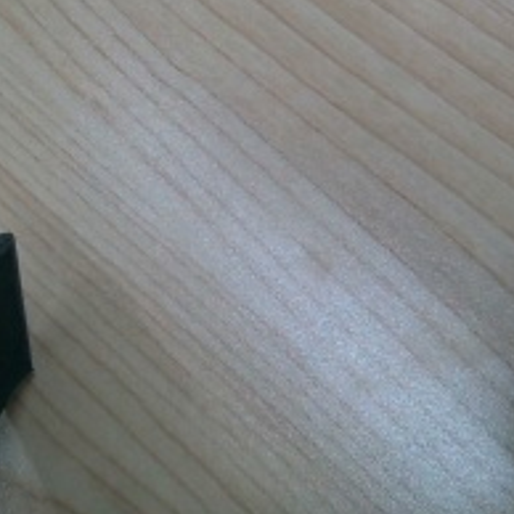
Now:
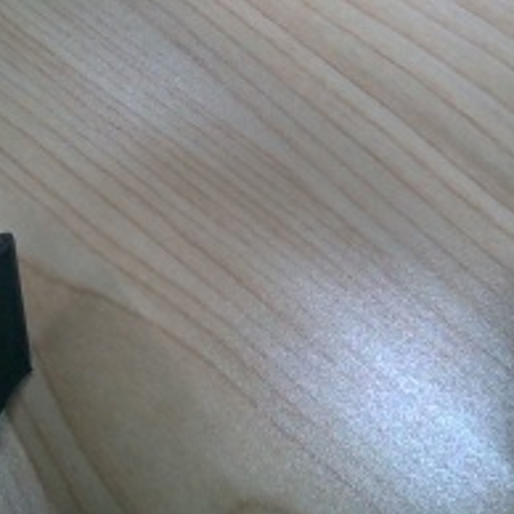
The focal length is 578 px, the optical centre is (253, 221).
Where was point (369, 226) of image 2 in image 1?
[377, 415]
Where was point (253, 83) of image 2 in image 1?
[245, 224]
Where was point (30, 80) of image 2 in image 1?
out of view
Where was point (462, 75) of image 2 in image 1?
[484, 216]
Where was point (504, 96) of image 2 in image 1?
out of view
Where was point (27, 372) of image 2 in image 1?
on the gripper
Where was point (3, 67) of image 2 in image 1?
out of view
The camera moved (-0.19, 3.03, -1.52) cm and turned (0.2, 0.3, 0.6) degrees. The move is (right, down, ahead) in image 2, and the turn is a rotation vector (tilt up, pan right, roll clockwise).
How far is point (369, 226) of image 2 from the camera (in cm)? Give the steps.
In image 1: (377, 415)
Lens distortion: small
Without the rotation = (377, 415) rotated by (-0.2, -0.3, -0.6) degrees = (376, 416)
Shift in y = 416 - 226 = 190 px
Pixels from centre = 416 - 221 = 195 px
Depth = (focal length * move down - pixels from centre * move ahead) / shift = (578 * 3.03 - 195 * (-1.52)) / 190 = (1751.34 - (-296.4)) / 190 = 2047.74 / 190 = 10.8 cm
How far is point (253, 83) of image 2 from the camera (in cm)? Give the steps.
In image 1: (245, 224)
Lens distortion: small
Without the rotation = (245, 224) rotated by (-0.2, -0.3, -0.6) degrees = (242, 226)
Shift in y = 226 - 83 = 143 px
Pixels from centre = 226 - 221 = 5 px
Depth = (focal length * move down - pixels from centre * move ahead) / shift = (578 * 3.03 - 5 * (-1.52)) / 143 = (1751.34 - (-7.6)) / 143 = 1758.94 / 143 = 12.3 cm
